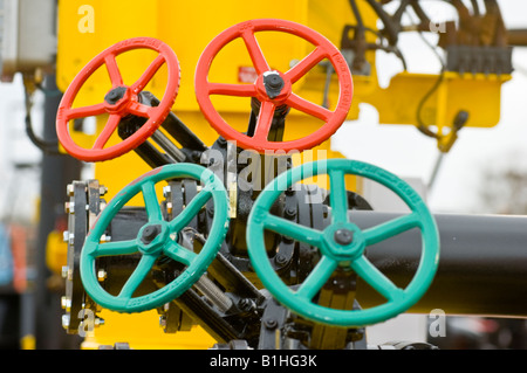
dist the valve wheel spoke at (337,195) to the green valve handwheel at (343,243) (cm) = 11
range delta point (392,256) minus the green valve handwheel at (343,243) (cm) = 39
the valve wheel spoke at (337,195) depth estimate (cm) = 231
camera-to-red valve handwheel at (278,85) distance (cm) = 254
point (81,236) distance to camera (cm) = 258
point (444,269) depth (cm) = 265
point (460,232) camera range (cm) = 267
